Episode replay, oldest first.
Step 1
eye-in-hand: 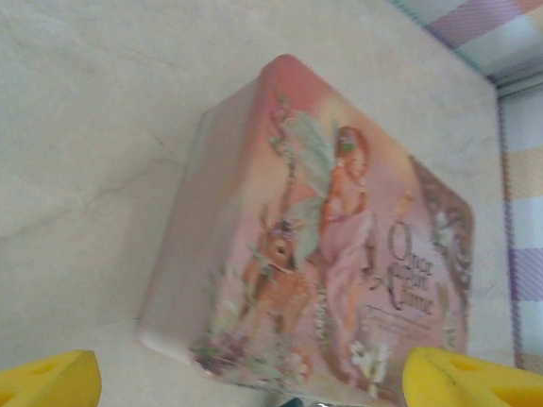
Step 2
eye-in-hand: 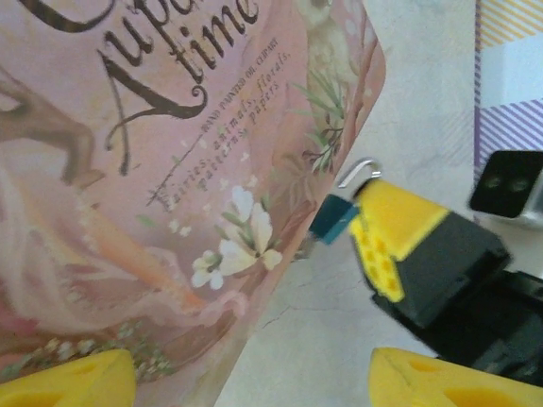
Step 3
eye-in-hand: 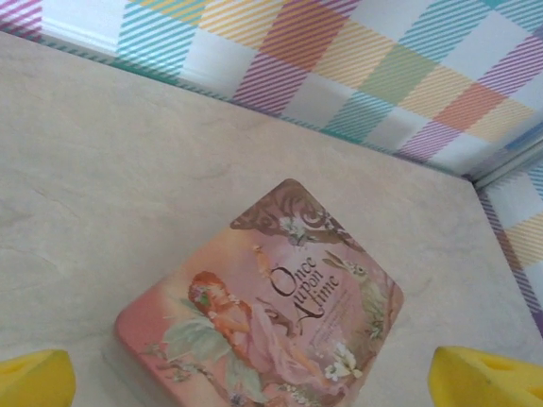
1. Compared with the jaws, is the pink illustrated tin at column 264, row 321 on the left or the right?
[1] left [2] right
2
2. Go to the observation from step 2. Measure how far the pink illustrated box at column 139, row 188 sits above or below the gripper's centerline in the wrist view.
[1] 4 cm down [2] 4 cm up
2
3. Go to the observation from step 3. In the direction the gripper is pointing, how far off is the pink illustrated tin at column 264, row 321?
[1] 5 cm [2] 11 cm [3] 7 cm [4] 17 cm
4
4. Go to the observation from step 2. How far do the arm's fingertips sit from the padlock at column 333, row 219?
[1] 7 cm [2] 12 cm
2
